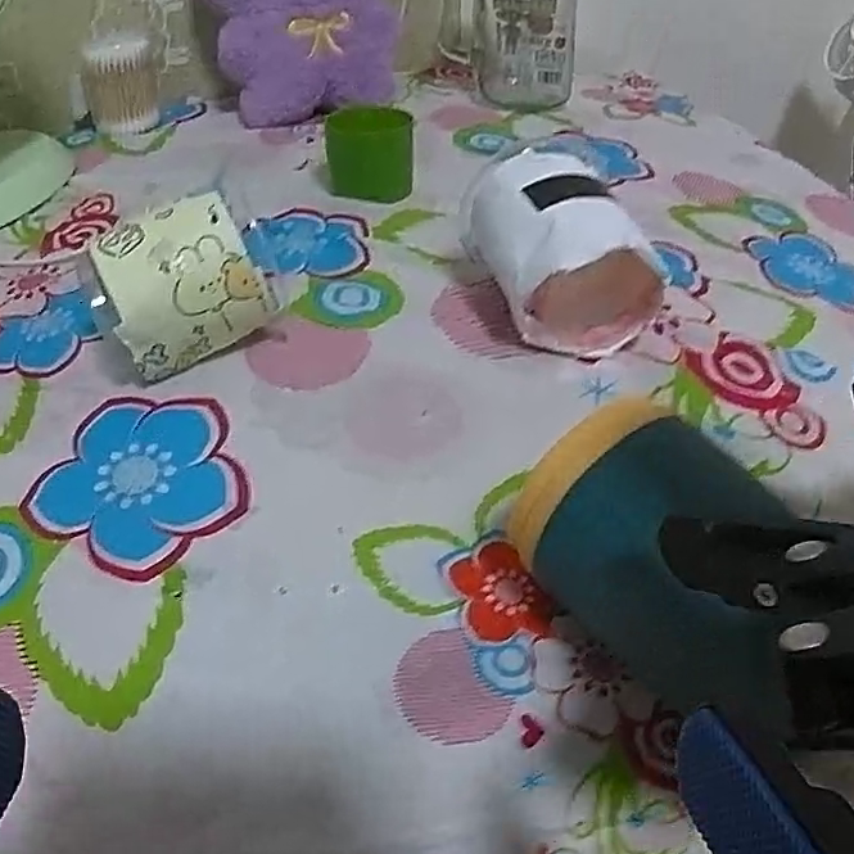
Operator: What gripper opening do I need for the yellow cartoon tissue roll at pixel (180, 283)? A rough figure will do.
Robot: Edge to edge, the yellow cartoon tissue roll at pixel (180, 283) spans 6 cm.
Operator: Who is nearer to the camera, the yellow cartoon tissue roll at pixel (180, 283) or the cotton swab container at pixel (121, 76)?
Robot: Checking the yellow cartoon tissue roll at pixel (180, 283) against the cotton swab container at pixel (121, 76), the one with less depth is the yellow cartoon tissue roll.
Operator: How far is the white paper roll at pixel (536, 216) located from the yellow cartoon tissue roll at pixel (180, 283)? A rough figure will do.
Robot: The vector from the white paper roll at pixel (536, 216) to the yellow cartoon tissue roll at pixel (180, 283) has a length of 14 cm.
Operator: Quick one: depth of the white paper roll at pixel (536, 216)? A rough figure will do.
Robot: The range from the camera to the white paper roll at pixel (536, 216) is 30 cm.
